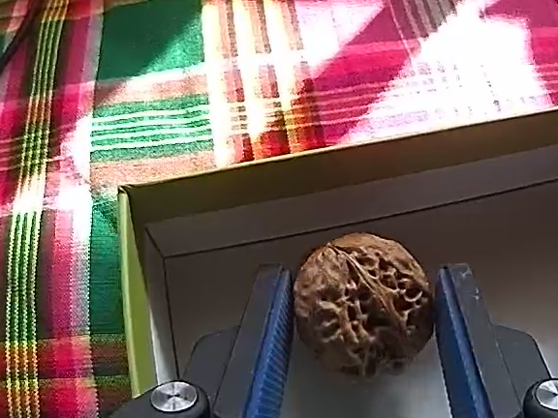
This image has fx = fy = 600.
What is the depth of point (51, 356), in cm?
12.5
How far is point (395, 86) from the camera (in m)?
0.180
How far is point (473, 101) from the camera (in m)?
0.179
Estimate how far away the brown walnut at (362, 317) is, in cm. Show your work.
Actual span ≈ 2.9 cm
Opposite edges: (362, 232), (362, 376)
Span in the image = 376 - 232 = 144 px
Distance = focal length · actual span / span in the image = 600 · 2.9 / 144 = 12.1 cm
